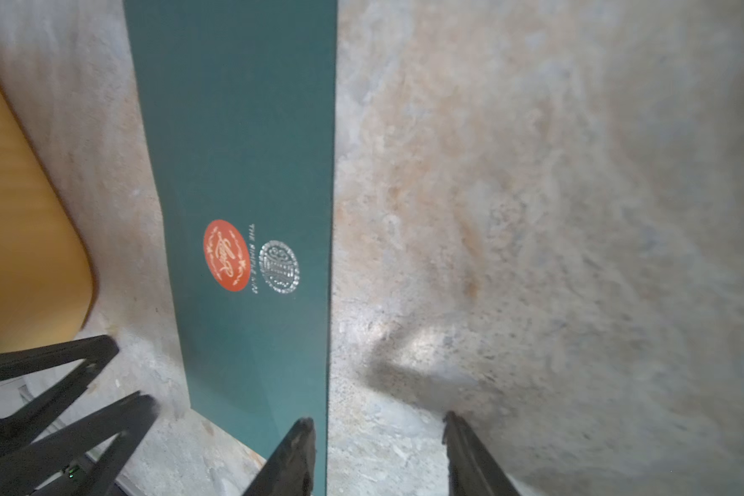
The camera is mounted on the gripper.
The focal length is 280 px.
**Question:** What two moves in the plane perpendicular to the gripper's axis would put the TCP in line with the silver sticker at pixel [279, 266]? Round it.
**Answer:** It's 4 centimetres left and 3 centimetres up.

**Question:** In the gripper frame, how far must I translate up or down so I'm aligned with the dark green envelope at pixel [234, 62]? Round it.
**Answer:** Estimate: 10 centimetres up.

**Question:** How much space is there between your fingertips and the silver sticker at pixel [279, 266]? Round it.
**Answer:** I'd put it at 7 centimetres.

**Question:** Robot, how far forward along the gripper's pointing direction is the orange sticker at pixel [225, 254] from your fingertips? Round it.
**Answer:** It's 6 centimetres.

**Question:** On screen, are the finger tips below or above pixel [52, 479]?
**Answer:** The finger tips appear above pixel [52, 479] in the camera image.

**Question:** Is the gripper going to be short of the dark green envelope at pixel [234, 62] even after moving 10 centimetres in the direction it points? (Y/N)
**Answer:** N

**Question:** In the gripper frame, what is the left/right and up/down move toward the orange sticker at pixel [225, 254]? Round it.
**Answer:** That's 7 centimetres left and 3 centimetres up.

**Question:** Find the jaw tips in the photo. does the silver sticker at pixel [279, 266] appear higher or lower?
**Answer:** In the photo, the silver sticker at pixel [279, 266] appears higher than the jaw tips.

